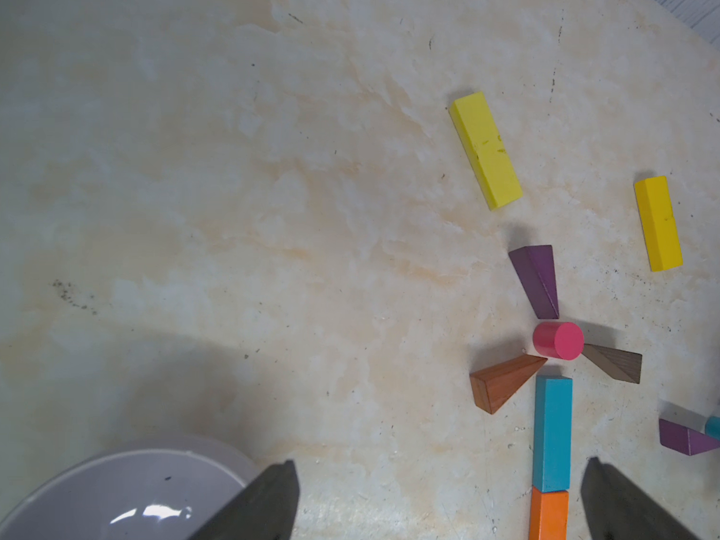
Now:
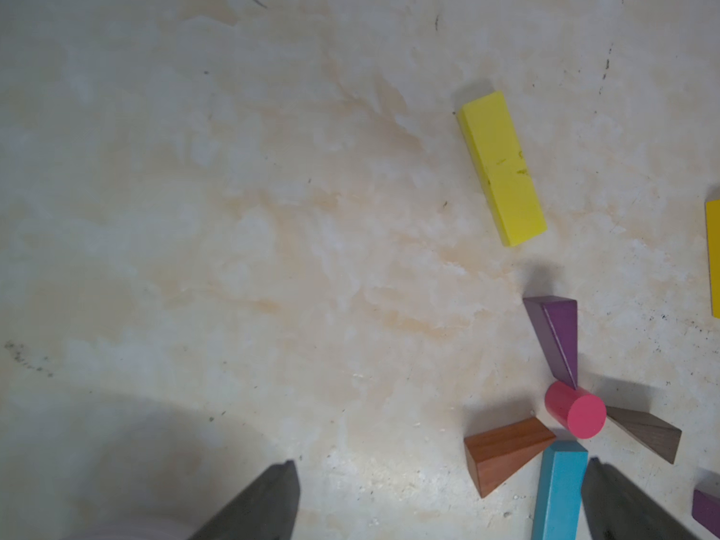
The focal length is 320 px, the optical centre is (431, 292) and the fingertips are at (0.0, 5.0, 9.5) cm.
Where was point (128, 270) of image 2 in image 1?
[176, 218]
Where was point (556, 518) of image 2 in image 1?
[552, 447]
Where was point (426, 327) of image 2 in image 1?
[433, 275]
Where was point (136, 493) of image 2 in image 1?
[170, 429]
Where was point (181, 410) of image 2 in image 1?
[218, 347]
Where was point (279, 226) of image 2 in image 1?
[310, 187]
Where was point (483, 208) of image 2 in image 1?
[472, 180]
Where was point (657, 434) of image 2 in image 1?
[624, 357]
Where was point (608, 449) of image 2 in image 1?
[587, 383]
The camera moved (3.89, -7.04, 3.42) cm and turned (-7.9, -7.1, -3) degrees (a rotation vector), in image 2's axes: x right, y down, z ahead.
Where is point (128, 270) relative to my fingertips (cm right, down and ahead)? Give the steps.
Same point in image 1: (176, 218)
Lens distortion: small
With the camera's turn undone = (176, 218) rotated by (7.9, 7.1, 3) degrees = (231, 166)
Parallax in y = 166 - 270 = -104 px
Pixels from centre = 166 - 292 = -126 px
Depth = (focal length × move down - pixels from centre × move ahead) / parallax = (320 × (-7.04) - (-126) × 3.42) / (-104) = (-2252.8 - (-430.92)) / (-104) = -1821.88 / (-104) = 17.5 cm
Right of the camera = (x - centre x) × depth / focal length = (128 - 431) × 17.5 / 320 = -16.6 cm
Down from the camera = (y - centre y) × depth / focal length = (270 - 292) × 17.5 / 320 = -1.2 cm
From the fingertips = (right, down, depth) - fingertips = (-16.6, -1.2, 17.5) - (0.0, 5.0, 9.5) = (-16.6, -6.2, 8.0) cm
Would closing now pinch that exact spot? no
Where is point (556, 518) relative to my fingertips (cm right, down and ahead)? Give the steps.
Same point in image 1: (552, 447)
Lens distortion: small
With the camera's turn undone = (552, 447) rotated by (7.9, 7.1, 3) degrees = (584, 409)
Parallax in y = 409 - 518 = -109 px
Pixels from centre = 409 - 292 = 117 px
Depth = (focal length × move down - pixels from centre × move ahead) / parallax = (320 × (-7.04) - 117 × 3.42) / (-109) = (-2252.8 - 400.14) / (-109) = -2652.94 / (-109) = 24.3 cm
Right of the camera ≈ 9.5 cm
Down from the camera ≈ 16.0 cm
From the fingertips = (right, down, depth) - fingertips = (9.5, 16.0, 24.3) - (0.0, 5.0, 9.5) = (9.5, 11.0, 14.8) cm
Would closing now pinch that exact spot? no
